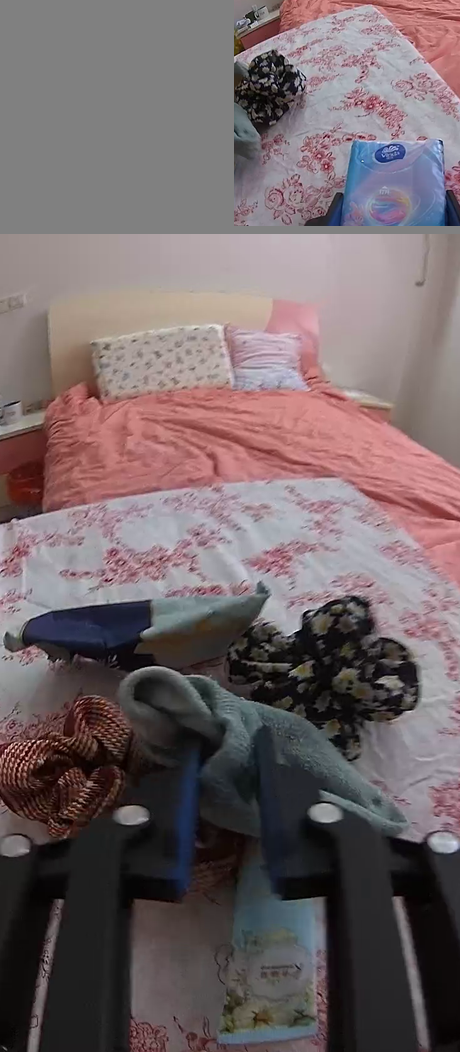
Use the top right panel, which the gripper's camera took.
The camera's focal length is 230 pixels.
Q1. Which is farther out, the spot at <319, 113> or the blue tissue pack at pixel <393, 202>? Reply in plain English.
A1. Of the spot at <319, 113> and the blue tissue pack at pixel <393, 202>, the camera is farther from the spot at <319, 113>.

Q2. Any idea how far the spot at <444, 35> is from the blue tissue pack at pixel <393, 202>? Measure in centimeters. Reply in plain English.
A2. Taking depth into account, the spot at <444, 35> and the blue tissue pack at pixel <393, 202> are 81.7 centimeters apart.

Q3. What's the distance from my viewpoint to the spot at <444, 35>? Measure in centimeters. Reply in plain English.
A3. Looking through the camera, the spot at <444, 35> is about 77.0 centimeters away.

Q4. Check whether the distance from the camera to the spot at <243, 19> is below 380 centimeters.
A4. Yes.

